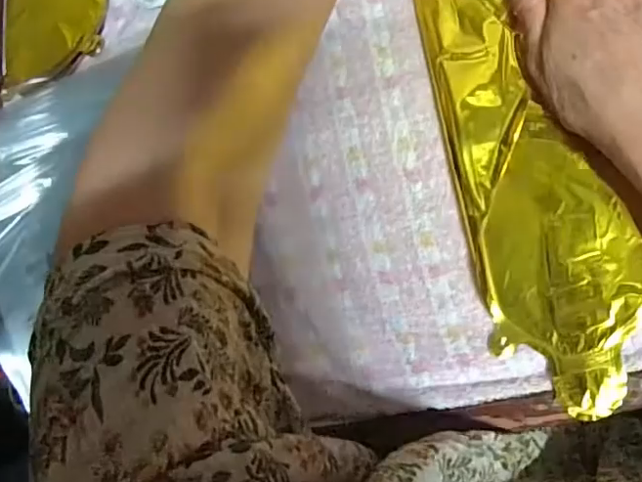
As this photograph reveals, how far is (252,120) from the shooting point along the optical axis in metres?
0.227

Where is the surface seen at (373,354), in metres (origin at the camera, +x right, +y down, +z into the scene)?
(0.030, 0.067, 0.353)

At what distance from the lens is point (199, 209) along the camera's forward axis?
215mm

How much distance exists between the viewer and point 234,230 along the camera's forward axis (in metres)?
0.239

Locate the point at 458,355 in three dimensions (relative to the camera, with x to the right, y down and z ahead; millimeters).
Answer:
(78, 65, 334)

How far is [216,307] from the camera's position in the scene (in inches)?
8.12

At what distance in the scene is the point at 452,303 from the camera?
34.1 cm

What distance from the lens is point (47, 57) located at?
430 millimetres

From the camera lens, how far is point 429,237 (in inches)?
13.46

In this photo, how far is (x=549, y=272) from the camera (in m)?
0.321

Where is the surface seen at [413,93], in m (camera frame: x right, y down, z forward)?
(0.052, -0.086, 0.345)

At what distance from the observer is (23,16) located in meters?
0.444
